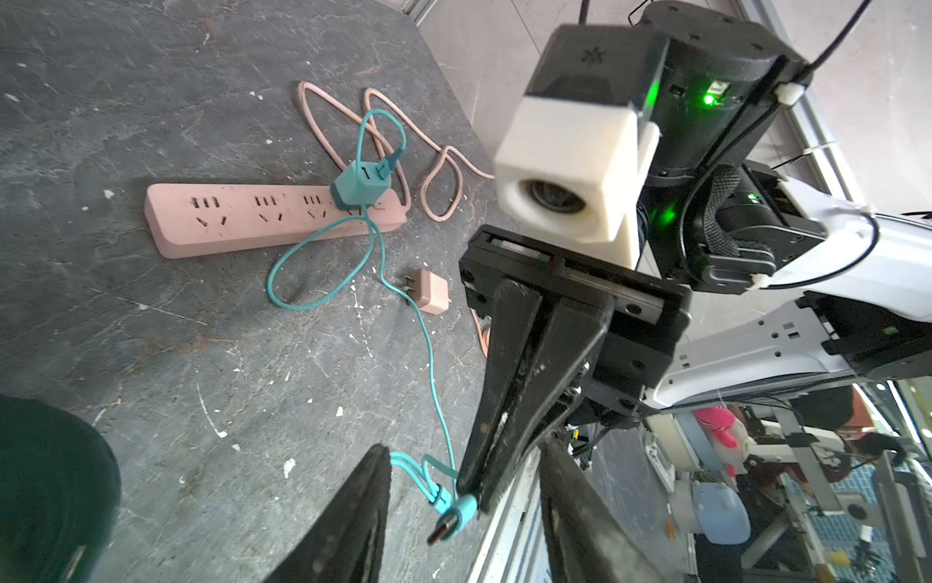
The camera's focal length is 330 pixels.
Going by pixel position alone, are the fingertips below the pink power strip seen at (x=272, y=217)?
Yes.
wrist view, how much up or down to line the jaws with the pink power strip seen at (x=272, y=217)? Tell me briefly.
Roughly 0.8 centimeters up.
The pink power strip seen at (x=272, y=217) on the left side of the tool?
Yes
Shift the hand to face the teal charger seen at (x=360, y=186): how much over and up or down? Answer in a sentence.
It needs 9.6 centimeters to the left and 2.3 centimeters up.
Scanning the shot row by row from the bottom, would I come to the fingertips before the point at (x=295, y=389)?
Yes.
